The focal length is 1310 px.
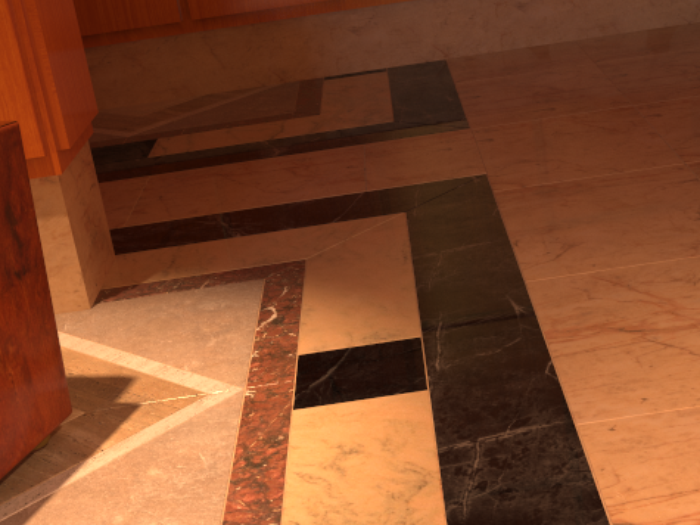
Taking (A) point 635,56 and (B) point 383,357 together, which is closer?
(B) point 383,357

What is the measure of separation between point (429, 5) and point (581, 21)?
1.92ft

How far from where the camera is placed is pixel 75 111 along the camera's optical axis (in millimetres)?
2960

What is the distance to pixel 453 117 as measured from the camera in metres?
4.13

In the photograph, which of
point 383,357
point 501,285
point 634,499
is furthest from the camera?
point 501,285

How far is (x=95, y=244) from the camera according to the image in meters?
3.12

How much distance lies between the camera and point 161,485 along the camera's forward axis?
7.03 feet

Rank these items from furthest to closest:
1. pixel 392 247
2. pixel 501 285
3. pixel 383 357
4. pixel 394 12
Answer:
1. pixel 394 12
2. pixel 392 247
3. pixel 501 285
4. pixel 383 357

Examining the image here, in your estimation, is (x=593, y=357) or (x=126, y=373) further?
(x=126, y=373)

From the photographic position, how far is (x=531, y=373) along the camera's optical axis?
7.58ft

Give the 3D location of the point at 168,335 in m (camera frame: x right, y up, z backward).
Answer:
(-0.38, -0.15, -2.76)

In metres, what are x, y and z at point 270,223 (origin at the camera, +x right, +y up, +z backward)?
(-0.20, 0.10, -3.38)

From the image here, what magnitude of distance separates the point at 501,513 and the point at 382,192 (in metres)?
1.69

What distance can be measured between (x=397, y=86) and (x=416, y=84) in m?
0.07

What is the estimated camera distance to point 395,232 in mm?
3159

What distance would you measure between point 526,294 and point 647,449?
0.71m

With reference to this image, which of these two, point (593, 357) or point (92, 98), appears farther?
point (92, 98)

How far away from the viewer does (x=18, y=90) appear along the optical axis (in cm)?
278

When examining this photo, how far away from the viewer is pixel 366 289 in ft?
9.28

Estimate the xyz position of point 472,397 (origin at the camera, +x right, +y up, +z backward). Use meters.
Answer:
(0.21, -0.23, -2.26)

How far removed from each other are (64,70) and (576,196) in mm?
1248

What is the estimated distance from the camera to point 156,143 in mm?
4405

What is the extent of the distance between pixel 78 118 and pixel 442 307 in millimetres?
952
